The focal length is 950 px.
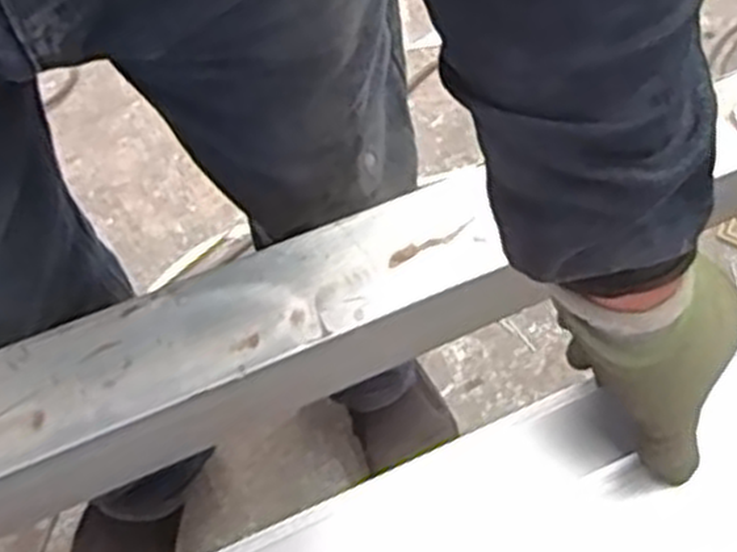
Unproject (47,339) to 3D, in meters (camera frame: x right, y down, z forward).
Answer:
(-0.187, 0.037, 0.586)

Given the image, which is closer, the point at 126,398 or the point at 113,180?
the point at 126,398

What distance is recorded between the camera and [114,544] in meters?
1.01

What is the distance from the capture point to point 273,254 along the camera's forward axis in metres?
0.61

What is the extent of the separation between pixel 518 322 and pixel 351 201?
18.39 inches

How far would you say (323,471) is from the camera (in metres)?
1.06

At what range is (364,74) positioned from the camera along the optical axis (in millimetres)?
625

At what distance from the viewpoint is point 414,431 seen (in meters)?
1.02

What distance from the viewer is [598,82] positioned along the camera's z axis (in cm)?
30.5

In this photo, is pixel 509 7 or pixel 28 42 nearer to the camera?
pixel 509 7

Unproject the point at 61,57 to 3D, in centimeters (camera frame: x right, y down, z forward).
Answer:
(-15.4, -11.1, 49.7)

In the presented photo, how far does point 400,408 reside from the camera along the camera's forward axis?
1025 millimetres

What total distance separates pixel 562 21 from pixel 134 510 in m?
0.79

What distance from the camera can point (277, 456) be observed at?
1.06 metres

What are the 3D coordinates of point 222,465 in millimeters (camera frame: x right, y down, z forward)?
(-153, 202, 1044)

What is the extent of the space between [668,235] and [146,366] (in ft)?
1.09

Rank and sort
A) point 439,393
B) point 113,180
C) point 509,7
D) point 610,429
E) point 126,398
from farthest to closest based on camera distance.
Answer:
point 113,180
point 439,393
point 126,398
point 610,429
point 509,7

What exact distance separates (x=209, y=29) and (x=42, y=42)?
8.5cm

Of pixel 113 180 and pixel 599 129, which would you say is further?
pixel 113 180

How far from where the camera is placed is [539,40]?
295 mm

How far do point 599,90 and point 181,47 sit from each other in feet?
0.93

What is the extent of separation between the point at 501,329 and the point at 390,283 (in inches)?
21.73

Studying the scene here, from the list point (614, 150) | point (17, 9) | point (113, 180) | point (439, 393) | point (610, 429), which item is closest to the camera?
point (614, 150)
